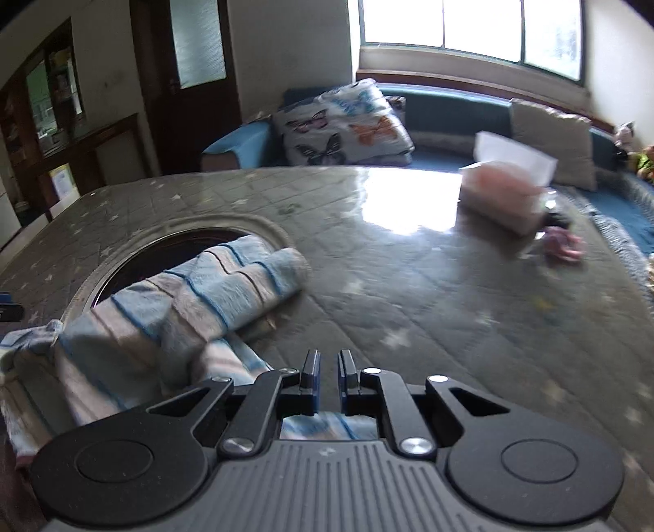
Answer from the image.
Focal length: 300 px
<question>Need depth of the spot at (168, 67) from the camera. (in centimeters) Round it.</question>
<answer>Approx. 177 cm</answer>
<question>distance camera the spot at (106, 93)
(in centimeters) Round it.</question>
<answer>Approx. 169 cm</answer>
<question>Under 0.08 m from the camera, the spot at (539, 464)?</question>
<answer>Yes</answer>
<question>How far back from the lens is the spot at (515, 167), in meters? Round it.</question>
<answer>Approx. 0.34 m</answer>
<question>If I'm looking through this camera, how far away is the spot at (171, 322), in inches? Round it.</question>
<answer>Approx. 8 in</answer>
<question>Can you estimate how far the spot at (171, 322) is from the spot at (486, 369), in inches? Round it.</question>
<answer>Approx. 9 in</answer>
